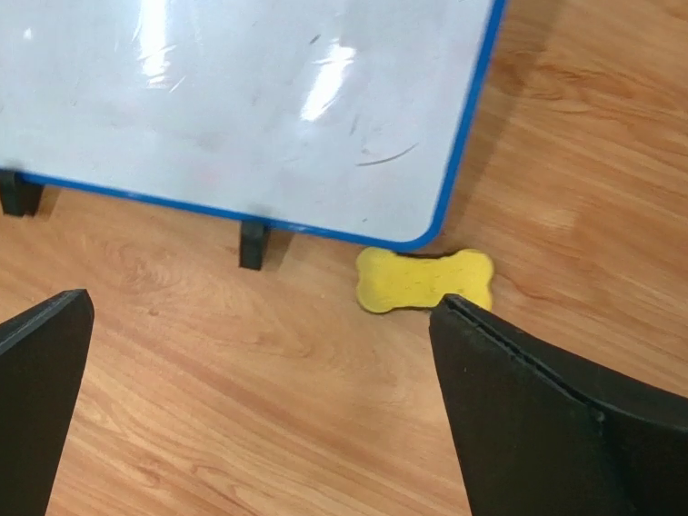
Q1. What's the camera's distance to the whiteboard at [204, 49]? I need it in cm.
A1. Around 25.3 centimetres.

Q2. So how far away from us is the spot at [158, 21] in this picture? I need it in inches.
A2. Roughly 10.0 inches.

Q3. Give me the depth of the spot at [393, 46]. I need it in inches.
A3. Estimated at 9.1 inches.

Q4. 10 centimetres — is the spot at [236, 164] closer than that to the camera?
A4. no

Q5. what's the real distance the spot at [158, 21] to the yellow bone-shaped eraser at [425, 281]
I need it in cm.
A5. I get 19.4 centimetres.

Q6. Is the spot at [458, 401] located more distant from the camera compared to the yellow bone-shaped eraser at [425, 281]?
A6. no

